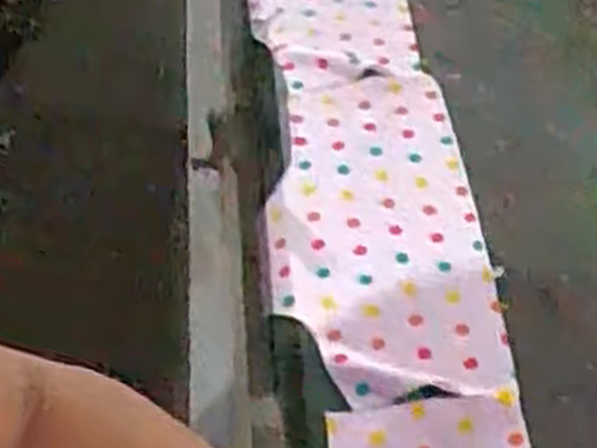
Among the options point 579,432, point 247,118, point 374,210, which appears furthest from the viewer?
point 247,118

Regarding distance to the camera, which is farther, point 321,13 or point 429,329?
point 321,13

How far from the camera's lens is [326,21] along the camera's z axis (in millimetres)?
950

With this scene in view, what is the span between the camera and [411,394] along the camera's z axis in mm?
664

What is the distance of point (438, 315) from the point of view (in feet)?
2.321

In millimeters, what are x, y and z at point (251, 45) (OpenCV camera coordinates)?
(-41, -159, 938)

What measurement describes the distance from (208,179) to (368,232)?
14.0 cm

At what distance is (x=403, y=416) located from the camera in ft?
2.152

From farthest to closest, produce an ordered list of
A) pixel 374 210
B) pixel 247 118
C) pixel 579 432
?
pixel 247 118 → pixel 374 210 → pixel 579 432

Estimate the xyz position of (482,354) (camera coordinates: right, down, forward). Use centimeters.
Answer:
(12.2, 8.7, 69.1)

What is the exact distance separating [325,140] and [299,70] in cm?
8.2

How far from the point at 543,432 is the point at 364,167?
0.270m

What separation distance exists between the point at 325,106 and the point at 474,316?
25.5 cm

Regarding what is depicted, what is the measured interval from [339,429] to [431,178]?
0.757 ft

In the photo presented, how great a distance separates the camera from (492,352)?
69.4 cm

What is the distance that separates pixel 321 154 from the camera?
84.2 cm

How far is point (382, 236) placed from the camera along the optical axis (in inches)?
30.40

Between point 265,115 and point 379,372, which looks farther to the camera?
point 265,115

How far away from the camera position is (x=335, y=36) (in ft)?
3.031

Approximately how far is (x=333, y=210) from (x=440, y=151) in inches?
3.98

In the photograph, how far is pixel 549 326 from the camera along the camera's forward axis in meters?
0.707

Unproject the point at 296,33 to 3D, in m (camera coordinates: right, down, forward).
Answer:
(-0.002, -0.170, 0.942)

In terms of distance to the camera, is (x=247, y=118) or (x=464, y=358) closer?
(x=464, y=358)
